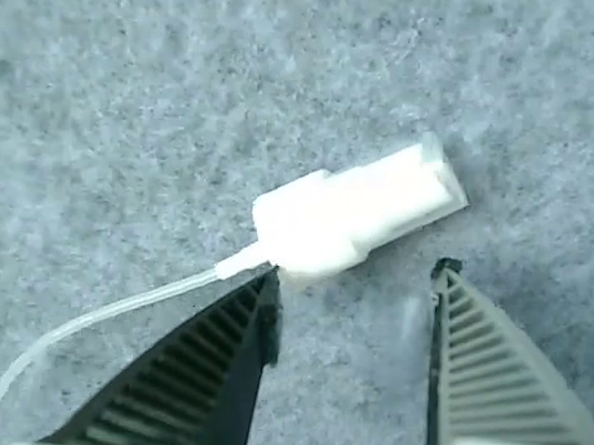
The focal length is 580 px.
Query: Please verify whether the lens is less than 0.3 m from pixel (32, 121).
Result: yep
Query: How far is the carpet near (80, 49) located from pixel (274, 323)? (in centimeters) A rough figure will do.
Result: approx. 7 cm
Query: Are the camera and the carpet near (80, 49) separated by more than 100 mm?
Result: yep
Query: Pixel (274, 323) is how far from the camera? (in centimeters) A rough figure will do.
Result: approx. 12 cm
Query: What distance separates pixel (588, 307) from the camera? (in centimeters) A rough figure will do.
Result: approx. 14 cm
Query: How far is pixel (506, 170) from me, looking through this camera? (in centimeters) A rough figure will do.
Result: approx. 13 cm
